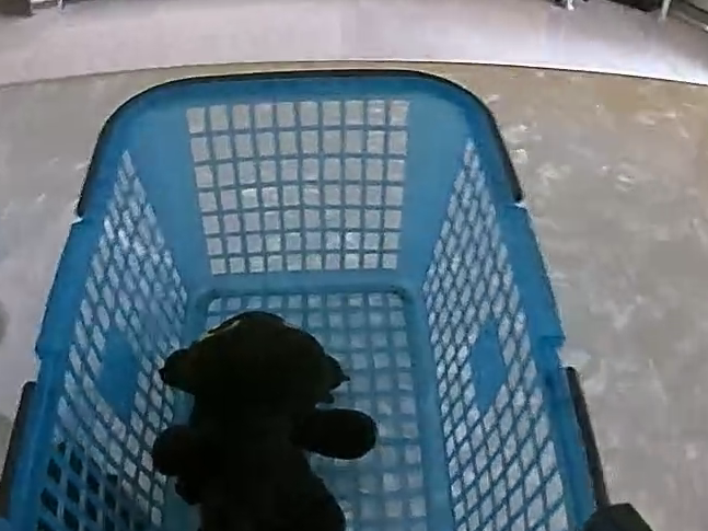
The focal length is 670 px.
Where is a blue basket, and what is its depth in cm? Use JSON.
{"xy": [123, 185], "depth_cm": 29.2}
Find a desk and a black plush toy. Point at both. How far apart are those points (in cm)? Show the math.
Desk: pixel (681, 273), depth ≈ 41.4 cm
Black plush toy: pixel (259, 437), depth ≈ 28.3 cm
Gap in the image plane ≈ 29.4 cm
Depth gap = 41.4 - 28.3 = 13.1 cm
Distance = √(gap in the image plane² + depth gap²) = √(29.4² + 13.1²) = 32.2 cm
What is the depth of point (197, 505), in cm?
31.0
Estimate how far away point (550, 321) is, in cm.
22.9
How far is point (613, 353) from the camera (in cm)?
37.7
